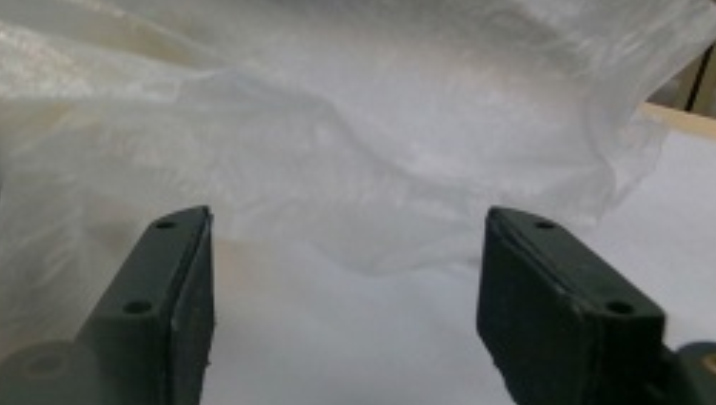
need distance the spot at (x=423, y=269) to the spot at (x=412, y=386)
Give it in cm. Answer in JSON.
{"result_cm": 6.6}
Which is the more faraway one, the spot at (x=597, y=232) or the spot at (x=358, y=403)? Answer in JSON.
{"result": "spot at (x=597, y=232)"}
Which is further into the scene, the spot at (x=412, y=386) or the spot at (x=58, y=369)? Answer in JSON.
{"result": "spot at (x=412, y=386)"}
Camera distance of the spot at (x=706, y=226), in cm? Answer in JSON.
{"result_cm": 31.4}
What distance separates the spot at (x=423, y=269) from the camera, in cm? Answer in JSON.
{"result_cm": 28.8}
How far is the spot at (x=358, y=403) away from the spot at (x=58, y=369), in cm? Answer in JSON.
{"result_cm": 17.6}
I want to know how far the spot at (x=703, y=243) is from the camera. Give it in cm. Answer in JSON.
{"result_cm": 30.5}
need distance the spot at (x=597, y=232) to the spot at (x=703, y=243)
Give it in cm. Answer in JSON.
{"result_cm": 4.6}
